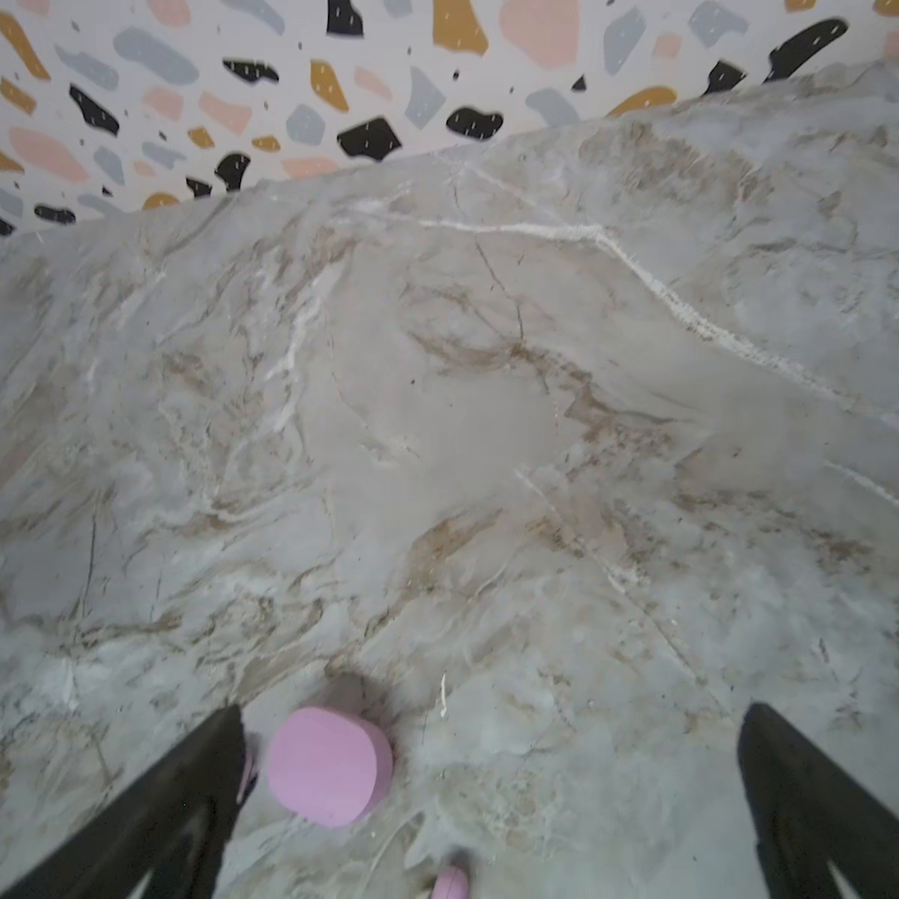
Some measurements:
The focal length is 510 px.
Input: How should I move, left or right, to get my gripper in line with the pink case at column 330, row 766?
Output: left
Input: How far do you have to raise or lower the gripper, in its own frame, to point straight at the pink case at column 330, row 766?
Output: 14.1 centimetres down
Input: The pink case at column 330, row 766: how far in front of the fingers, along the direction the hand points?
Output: 8.4 centimetres
